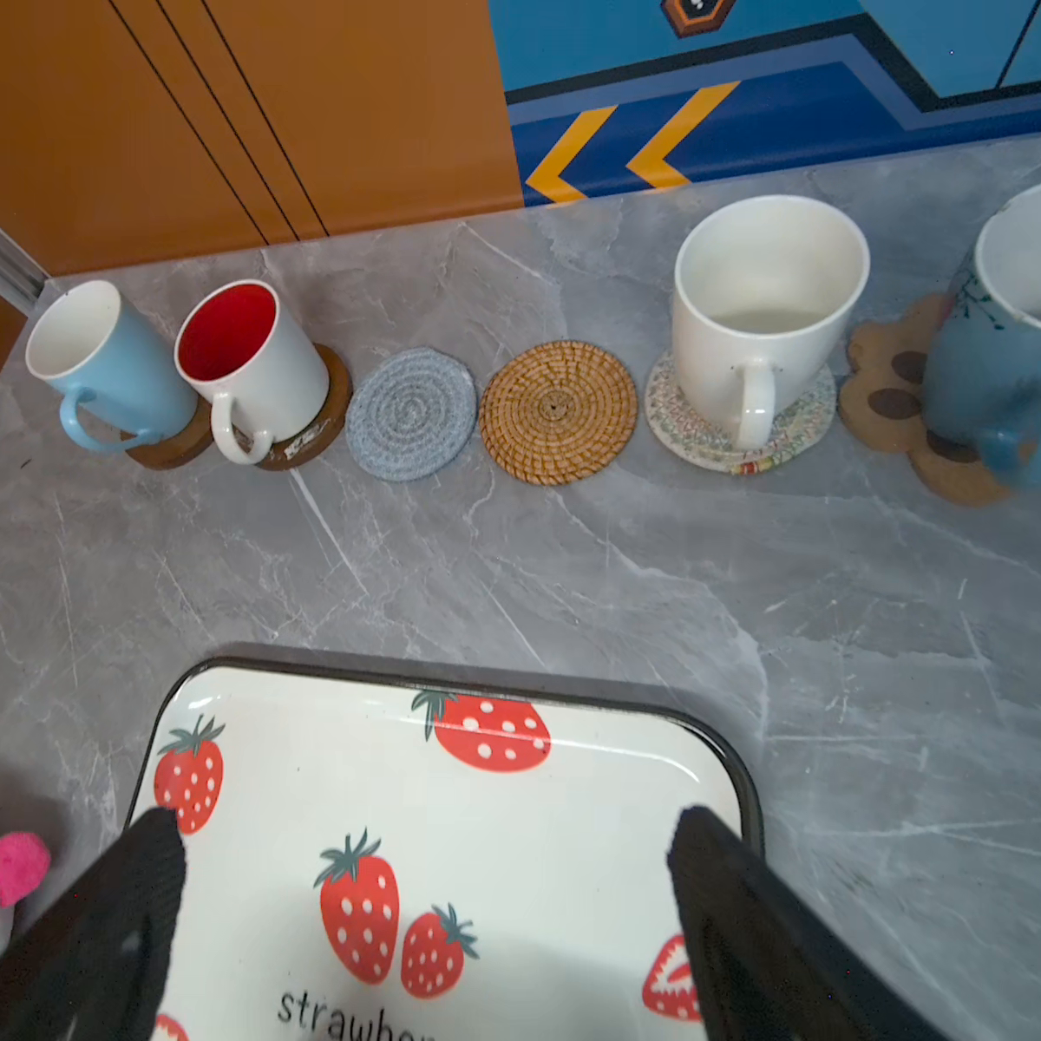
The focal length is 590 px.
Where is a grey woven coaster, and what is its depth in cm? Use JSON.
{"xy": [411, 417], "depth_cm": 43.7}
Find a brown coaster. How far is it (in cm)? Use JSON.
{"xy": [561, 402], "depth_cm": 40.4}
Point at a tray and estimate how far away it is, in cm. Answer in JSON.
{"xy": [497, 898], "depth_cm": 29.9}
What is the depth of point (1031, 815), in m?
0.254
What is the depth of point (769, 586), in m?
0.322
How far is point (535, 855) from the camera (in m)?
0.302
